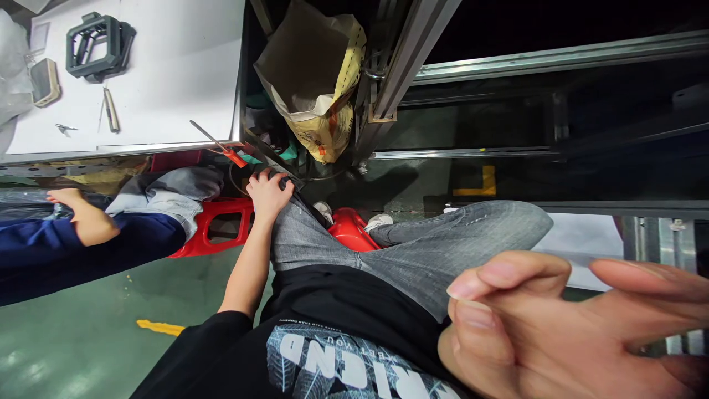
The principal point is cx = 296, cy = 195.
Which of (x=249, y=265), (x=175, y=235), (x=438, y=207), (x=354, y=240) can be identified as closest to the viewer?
(x=249, y=265)

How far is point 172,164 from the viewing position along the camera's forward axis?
2.968 feet

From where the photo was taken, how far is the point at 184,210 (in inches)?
24.91

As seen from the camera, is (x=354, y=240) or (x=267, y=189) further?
(x=354, y=240)

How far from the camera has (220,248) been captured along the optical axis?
0.81 metres

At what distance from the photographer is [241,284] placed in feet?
1.09

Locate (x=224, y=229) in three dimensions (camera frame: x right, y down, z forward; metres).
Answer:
(-0.504, 0.315, 1.233)

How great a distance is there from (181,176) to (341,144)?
0.74 metres

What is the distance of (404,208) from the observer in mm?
957

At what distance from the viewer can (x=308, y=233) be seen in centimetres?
41.8

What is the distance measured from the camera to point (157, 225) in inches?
22.41

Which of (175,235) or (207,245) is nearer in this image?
(175,235)

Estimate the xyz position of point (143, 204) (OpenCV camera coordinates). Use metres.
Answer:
(-0.586, 0.043, 0.669)

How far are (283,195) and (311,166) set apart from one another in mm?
696

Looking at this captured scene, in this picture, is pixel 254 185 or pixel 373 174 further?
pixel 373 174

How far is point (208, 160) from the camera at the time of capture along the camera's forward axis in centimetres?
116.6

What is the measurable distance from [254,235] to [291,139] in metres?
0.65

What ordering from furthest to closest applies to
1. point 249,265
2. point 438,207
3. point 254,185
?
1. point 438,207
2. point 254,185
3. point 249,265

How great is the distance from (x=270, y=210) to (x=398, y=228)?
0.44 metres

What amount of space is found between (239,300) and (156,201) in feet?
1.78

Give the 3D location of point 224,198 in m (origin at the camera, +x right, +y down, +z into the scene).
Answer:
(-0.438, 0.024, 1.072)

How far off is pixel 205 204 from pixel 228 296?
76.6 centimetres

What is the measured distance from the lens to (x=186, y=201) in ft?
2.11
